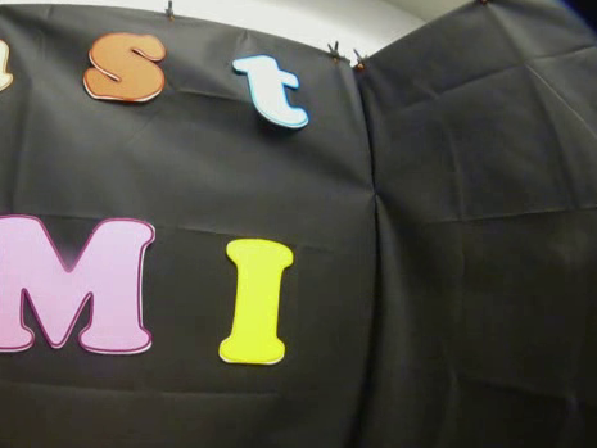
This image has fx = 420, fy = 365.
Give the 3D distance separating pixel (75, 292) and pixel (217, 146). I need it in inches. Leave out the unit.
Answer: 20.1
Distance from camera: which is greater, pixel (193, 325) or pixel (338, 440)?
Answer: pixel (338, 440)
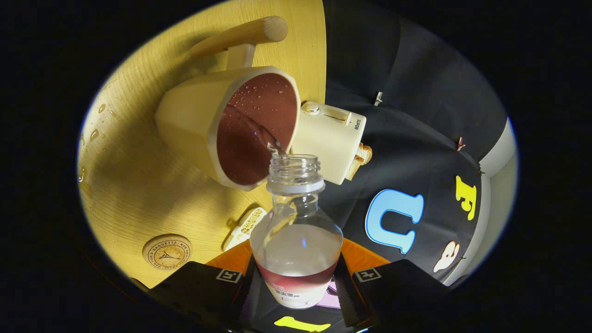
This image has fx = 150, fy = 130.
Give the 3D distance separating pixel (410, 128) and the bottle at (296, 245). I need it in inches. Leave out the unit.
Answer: 40.1
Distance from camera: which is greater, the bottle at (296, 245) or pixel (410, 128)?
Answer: pixel (410, 128)
